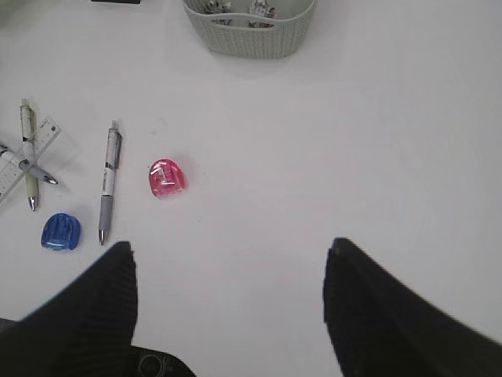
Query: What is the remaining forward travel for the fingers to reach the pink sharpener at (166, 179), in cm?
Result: 32.1
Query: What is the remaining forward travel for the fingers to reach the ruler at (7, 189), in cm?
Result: 33.7
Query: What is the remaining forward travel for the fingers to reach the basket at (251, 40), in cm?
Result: 38.6
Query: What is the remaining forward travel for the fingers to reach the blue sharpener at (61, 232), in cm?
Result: 29.5
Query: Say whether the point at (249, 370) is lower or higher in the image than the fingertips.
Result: lower
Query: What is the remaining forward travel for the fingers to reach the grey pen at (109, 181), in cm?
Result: 33.5
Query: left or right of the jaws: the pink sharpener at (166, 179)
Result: left
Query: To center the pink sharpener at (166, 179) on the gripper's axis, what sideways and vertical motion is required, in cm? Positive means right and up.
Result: (-6.3, -13.7)
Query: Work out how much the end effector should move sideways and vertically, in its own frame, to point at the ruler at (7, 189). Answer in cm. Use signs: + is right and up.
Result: (-24.9, -15.4)
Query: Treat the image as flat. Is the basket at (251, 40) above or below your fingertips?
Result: above
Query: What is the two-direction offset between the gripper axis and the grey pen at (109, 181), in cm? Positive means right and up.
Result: (-13.1, -14.5)
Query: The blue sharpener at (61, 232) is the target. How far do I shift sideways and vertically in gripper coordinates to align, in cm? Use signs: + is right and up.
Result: (-17.8, -18.7)
